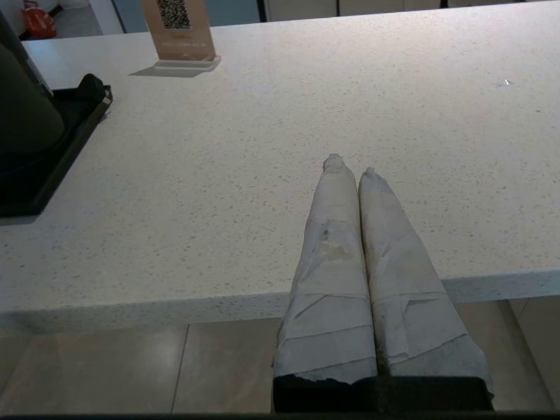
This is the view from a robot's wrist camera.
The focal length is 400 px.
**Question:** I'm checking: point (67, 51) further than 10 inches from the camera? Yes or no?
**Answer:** Yes

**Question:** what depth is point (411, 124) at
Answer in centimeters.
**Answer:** Roughly 45.3 centimeters

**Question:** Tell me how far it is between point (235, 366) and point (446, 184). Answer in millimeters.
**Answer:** Roughly 972 millimeters

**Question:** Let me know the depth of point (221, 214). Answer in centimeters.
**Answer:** Roughly 38.3 centimeters

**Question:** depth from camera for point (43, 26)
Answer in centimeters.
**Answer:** Roughly 325.2 centimeters

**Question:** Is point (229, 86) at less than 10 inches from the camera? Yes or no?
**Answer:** No

